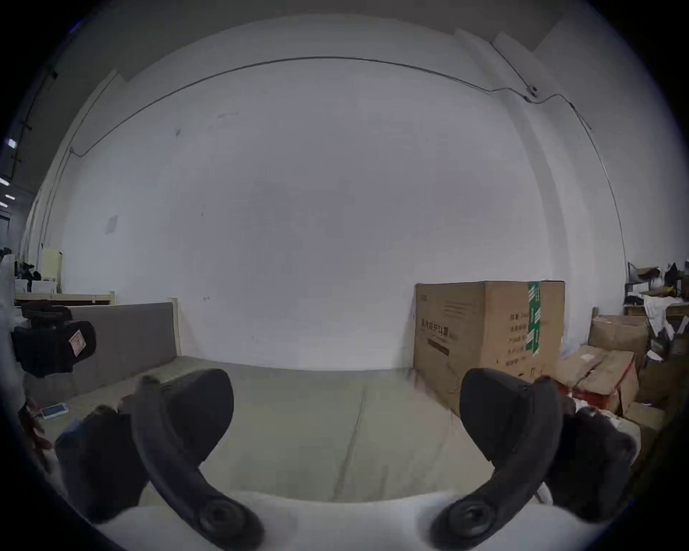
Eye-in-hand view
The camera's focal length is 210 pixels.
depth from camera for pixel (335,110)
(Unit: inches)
Depth: 46.1 inches.
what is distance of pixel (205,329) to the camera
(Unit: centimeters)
Around 106.7 centimeters.
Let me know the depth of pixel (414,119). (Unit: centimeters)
118.0 centimeters or so.
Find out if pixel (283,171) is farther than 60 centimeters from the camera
Yes
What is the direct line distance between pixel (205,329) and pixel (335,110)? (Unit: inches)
roughly 68.4 inches
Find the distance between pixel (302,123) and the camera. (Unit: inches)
Depth: 45.6 inches.
